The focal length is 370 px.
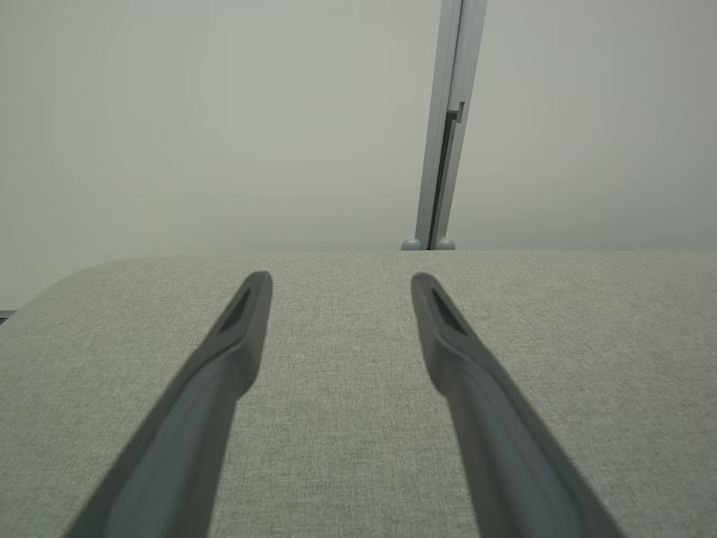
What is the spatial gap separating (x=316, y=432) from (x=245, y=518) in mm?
60

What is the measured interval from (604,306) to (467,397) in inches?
13.62

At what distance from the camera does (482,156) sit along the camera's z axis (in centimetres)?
66.7

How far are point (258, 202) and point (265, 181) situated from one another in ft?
0.145

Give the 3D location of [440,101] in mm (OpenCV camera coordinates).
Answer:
(139, -286, 614)

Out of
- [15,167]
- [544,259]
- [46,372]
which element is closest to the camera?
[46,372]

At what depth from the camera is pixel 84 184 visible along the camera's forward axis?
66.9 cm

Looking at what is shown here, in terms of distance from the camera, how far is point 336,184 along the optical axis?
0.683m

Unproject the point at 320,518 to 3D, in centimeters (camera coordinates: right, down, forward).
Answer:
(-2.0, 13.1, 19.1)

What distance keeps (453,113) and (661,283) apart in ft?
1.360

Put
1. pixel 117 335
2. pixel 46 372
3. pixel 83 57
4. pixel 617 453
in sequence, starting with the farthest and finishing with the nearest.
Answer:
pixel 83 57
pixel 117 335
pixel 46 372
pixel 617 453

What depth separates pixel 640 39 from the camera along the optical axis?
56.6cm

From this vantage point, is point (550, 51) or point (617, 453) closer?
point (617, 453)

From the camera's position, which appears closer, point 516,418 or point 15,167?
point 516,418

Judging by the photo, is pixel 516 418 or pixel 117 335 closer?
pixel 516 418

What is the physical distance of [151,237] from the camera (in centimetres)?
73.3

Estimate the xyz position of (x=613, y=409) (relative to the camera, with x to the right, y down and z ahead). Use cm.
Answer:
(17.1, 9.5, 24.4)

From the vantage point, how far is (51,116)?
23.69 inches

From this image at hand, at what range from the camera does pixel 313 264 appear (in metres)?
0.420

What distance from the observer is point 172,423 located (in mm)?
61

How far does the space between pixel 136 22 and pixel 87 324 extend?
19.31 inches

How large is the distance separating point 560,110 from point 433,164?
234mm

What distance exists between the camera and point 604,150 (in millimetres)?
662
